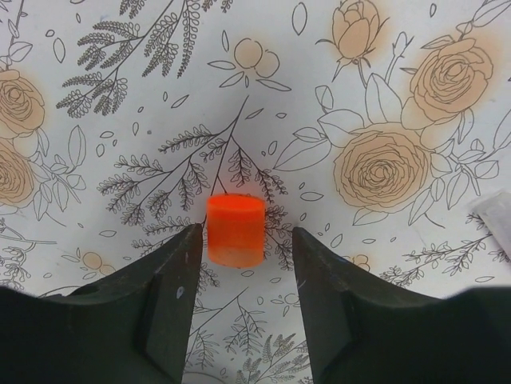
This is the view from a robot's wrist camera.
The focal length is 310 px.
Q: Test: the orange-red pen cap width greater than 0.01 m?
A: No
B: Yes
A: B
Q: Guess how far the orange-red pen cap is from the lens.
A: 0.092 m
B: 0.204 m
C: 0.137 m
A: C
